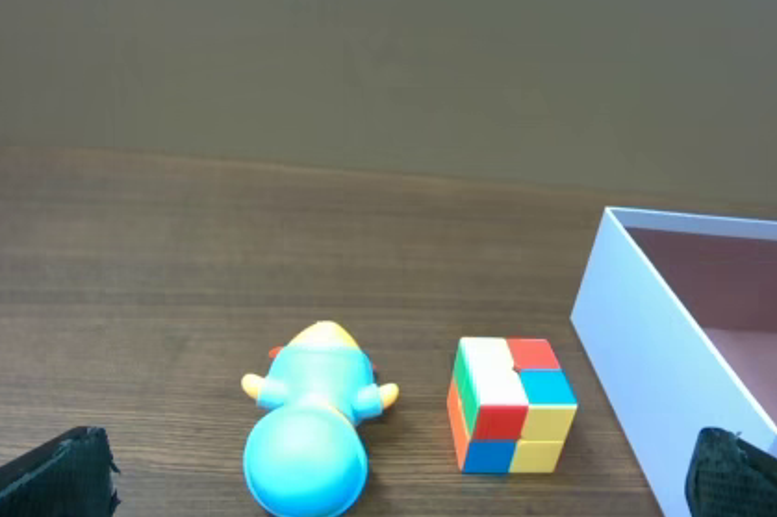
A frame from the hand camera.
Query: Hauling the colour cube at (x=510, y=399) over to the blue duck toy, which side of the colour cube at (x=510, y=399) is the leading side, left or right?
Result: Left
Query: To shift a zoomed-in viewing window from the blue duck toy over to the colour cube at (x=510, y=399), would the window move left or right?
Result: Right
